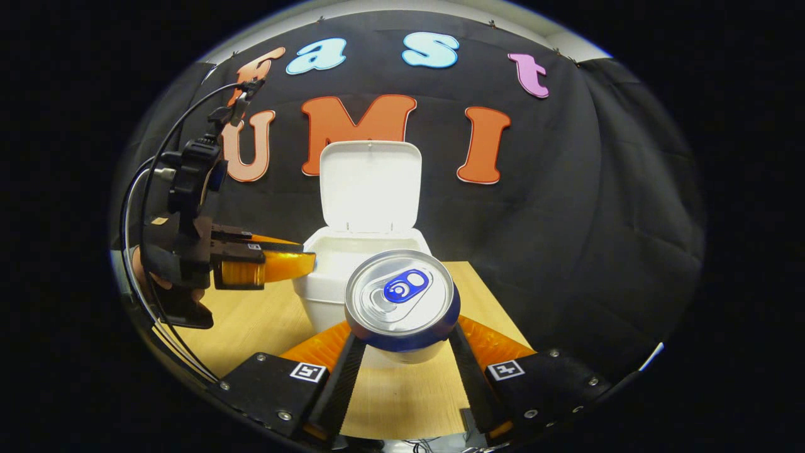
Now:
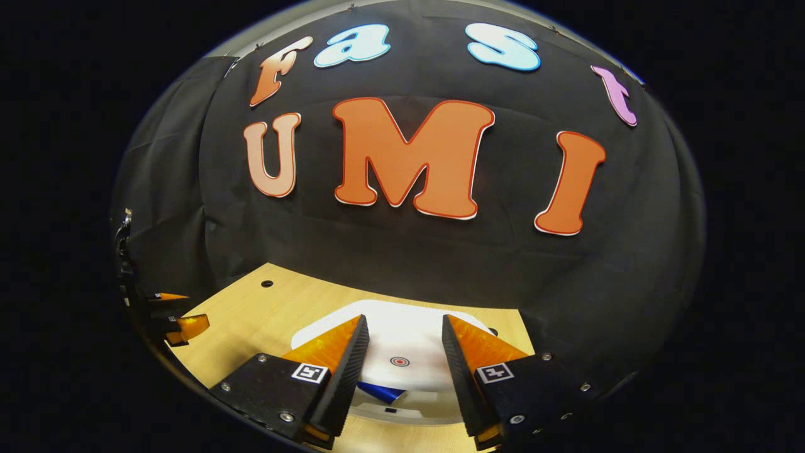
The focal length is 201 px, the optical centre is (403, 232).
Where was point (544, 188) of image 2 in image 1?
[461, 149]
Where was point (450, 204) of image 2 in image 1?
hidden
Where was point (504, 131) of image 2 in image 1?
[424, 111]
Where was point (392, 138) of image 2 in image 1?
[345, 124]
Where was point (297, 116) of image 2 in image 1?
[272, 112]
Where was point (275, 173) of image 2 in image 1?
[250, 161]
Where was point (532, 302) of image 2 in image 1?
[479, 251]
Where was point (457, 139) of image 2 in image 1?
[390, 121]
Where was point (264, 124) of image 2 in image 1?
[241, 121]
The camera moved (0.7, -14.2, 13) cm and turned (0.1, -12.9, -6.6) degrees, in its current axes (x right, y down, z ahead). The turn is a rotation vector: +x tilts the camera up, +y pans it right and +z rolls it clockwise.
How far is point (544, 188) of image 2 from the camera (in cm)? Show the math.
Match in image 1: (461, 149)
Lens distortion: too large to triangulate
Depth by eye ≈ 35.0 cm
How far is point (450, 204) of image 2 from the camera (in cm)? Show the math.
Match in image 1: hidden, so can't triangulate
Depth by eye ≈ 42.3 cm
